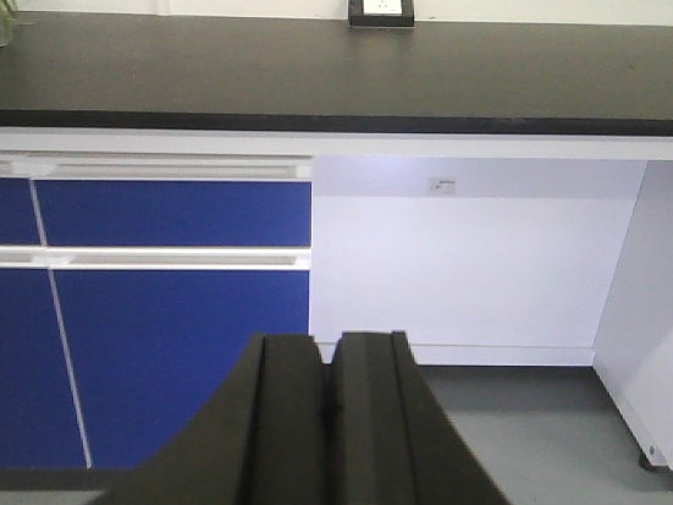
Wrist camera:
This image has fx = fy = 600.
**The spot at 251,504 vs the spot at 229,3, which is nearer the lens?**
the spot at 251,504

**The spot at 569,356 is how far from the spot at 456,356?**
0.9 feet

**I want the depth gap: how far behind the spot at 73,330 is the spot at 436,190?**
0.9 feet

**Is the camera more than 10 feet away from the spot at 569,356? (yes/no)**
no

**please estimate depth for the spot at 456,356**
4.8 feet

